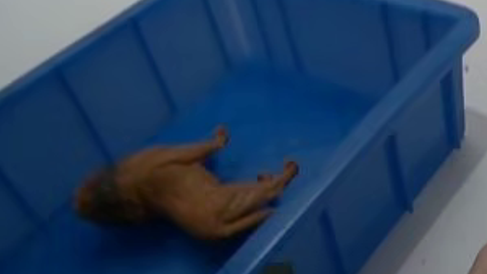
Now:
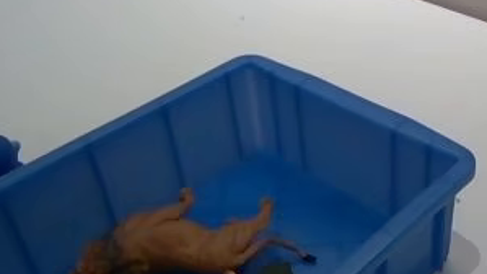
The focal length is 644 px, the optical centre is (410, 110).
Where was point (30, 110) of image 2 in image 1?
[7, 59]
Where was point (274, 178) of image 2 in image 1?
[269, 85]
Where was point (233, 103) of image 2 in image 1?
[210, 9]
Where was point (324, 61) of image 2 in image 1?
out of view
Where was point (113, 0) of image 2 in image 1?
out of view
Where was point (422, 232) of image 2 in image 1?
[430, 105]
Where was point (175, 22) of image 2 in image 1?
out of view
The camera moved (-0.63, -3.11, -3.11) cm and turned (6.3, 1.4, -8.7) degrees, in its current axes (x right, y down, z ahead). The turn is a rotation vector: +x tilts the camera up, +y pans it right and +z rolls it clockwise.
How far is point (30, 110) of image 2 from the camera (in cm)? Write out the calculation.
Match in image 1: (7, 59)
Lens distortion: too large to triangulate
Estimated depth ≈ 48.6 cm
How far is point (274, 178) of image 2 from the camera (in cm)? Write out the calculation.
Match in image 1: (269, 85)
Lens distortion: small
Corrected for the turn = (269, 85) rotated by (-6.3, -1.4, 8.7) degrees = (253, 133)
Disparity in y = 133 - 178 = -45 px
Pixels from centre = 133 - 110 = 23 px
Depth = (focal length * move down - pixels from centre * move ahead) / disparity = (644 * (-3.11) - 23 * (-3.11)) / (-45) = (-2002.84 - (-71.53)) / (-45) = -1931.31 / (-45) = 42.9 cm
